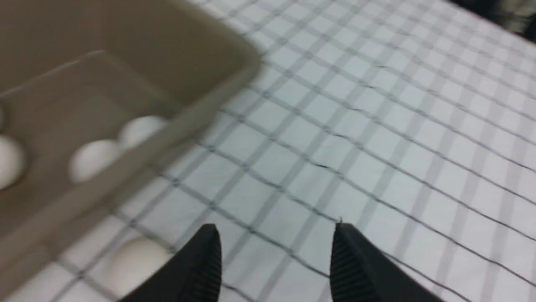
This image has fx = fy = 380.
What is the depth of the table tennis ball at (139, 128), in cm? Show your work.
True size ≈ 3.8 cm
Edge pixels: (120, 143), (158, 116)
Size in pixels = √((158 - 120)² + (143 - 116)²) = 47 px
Depth = focal length × true size / size in pixels = 380 × 3.8 / 47 = 30.7 cm
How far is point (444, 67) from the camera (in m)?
0.515
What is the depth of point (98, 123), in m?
0.353
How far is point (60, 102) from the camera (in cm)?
36.2
